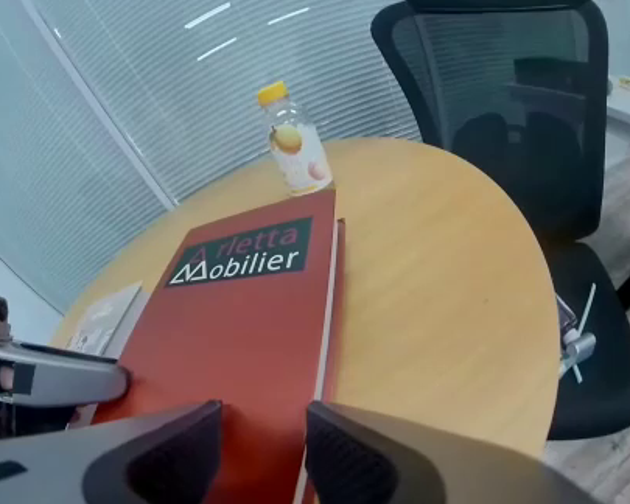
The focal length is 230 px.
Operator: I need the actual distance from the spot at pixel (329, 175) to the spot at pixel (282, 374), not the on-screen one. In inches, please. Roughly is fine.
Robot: 12
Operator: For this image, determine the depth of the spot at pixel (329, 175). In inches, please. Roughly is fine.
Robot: 14
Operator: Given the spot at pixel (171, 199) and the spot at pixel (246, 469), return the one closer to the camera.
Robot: spot at pixel (246, 469)
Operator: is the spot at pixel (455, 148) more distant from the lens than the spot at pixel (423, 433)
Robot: Yes
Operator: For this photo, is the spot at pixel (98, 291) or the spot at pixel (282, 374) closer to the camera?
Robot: spot at pixel (282, 374)
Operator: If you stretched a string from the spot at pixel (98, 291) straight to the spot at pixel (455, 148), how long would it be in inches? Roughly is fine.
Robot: 37
